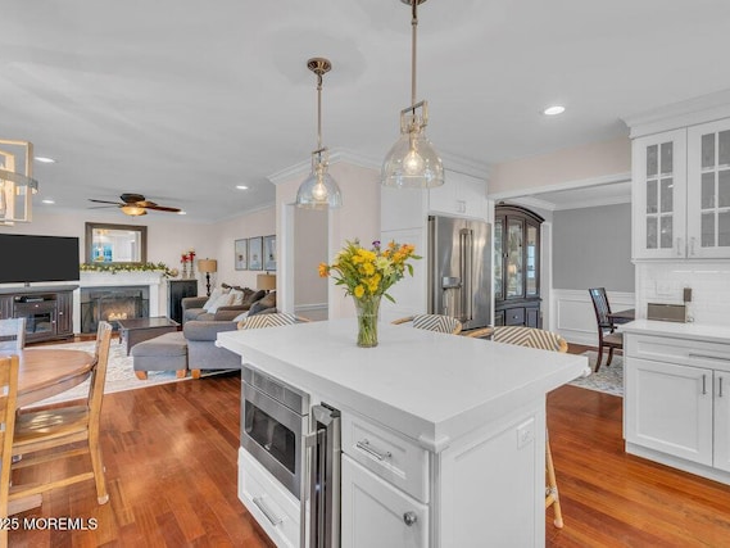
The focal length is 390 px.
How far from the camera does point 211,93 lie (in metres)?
2.64

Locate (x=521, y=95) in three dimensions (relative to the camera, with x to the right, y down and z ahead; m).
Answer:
(1.05, -1.20, 2.60)

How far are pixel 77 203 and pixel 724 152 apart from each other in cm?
893

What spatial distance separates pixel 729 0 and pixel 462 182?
2559 mm

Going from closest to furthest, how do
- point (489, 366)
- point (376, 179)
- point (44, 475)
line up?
point (489, 366) < point (44, 475) < point (376, 179)

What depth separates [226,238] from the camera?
939 cm

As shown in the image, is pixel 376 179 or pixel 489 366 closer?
pixel 489 366

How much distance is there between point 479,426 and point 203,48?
2.23 meters

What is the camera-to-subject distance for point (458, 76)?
7.73 ft

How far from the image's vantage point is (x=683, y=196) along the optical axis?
268 centimetres

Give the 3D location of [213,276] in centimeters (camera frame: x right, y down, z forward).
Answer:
(-368, 6, 979)

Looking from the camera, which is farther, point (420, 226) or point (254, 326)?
point (420, 226)

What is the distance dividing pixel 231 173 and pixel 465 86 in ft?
11.2

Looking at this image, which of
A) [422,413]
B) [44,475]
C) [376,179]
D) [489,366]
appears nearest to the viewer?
[422,413]

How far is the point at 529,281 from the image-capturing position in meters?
6.31

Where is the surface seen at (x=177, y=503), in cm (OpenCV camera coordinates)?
(-105, 129, 226)

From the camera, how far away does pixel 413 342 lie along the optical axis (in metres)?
2.03

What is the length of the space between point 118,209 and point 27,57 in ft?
22.3

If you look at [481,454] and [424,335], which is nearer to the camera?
[481,454]

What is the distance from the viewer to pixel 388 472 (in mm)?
1176

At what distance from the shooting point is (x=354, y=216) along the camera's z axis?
417cm

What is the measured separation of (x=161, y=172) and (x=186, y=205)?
2.81m

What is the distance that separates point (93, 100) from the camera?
9.11ft
